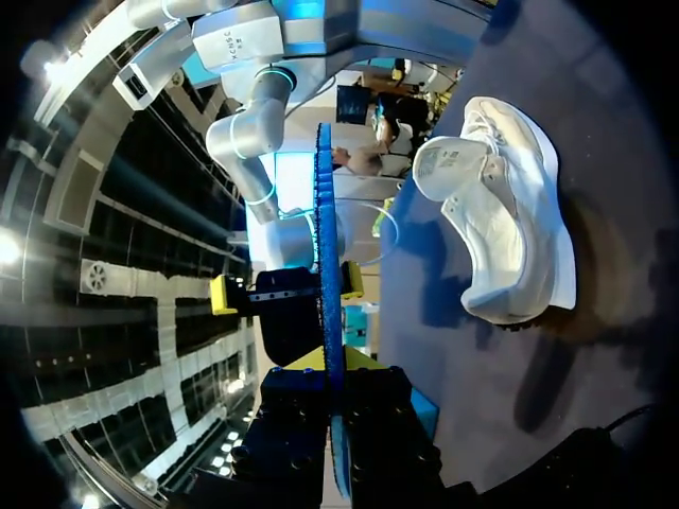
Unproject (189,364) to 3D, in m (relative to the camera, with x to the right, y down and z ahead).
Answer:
(-3.565, 2.513, 4.101)

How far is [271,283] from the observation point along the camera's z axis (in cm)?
23.8

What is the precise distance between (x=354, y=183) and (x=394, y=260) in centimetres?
148.7

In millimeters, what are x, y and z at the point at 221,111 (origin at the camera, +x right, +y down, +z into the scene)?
(-3313, -4212, 4722)

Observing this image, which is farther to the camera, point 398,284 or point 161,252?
point 161,252

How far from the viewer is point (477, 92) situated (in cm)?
24.6

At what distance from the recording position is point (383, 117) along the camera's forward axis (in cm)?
188.0

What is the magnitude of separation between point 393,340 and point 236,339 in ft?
21.930

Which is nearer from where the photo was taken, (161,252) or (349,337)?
(349,337)

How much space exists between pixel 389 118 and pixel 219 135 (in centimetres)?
194.9

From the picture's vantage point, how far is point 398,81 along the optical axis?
55.26 inches

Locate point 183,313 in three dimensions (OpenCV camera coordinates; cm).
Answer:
(-355.6, 123.2, 416.9)

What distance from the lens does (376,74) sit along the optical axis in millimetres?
2041

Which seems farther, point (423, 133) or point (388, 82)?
point (388, 82)

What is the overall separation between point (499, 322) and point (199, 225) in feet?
19.390

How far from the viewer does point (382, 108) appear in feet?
6.338

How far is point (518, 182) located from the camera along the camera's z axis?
0.135 m

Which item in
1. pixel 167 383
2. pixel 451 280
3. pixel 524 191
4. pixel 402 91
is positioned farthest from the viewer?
pixel 167 383

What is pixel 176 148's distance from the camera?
359.0 centimetres

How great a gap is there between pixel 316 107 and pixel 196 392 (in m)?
6.532

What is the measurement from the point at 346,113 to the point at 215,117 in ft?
15.728

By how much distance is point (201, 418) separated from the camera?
396.2 cm

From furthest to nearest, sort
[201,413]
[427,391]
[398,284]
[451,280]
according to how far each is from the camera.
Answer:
[201,413], [398,284], [427,391], [451,280]
